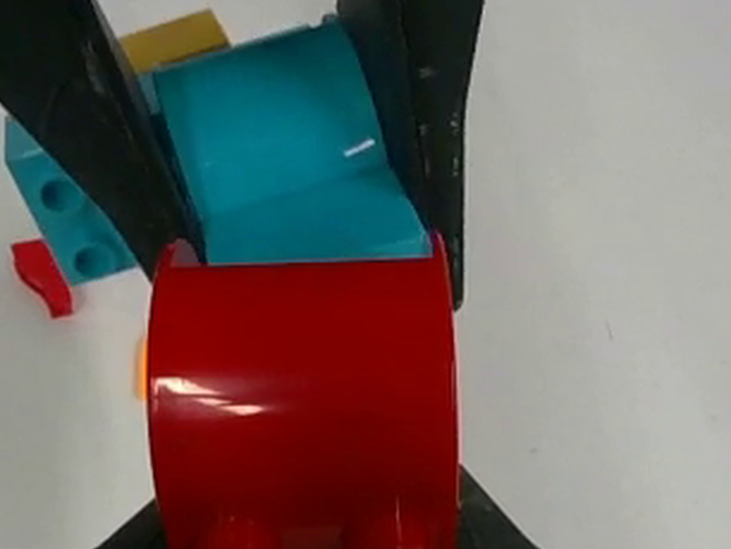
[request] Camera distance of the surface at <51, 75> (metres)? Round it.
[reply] 0.12 m.
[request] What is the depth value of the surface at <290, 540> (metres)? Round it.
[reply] 0.10 m.
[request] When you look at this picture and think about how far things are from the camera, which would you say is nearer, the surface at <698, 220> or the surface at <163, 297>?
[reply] The surface at <163, 297>.
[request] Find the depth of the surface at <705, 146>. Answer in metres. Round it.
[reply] 0.55 m.
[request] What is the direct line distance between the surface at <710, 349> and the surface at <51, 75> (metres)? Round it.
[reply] 0.43 m.
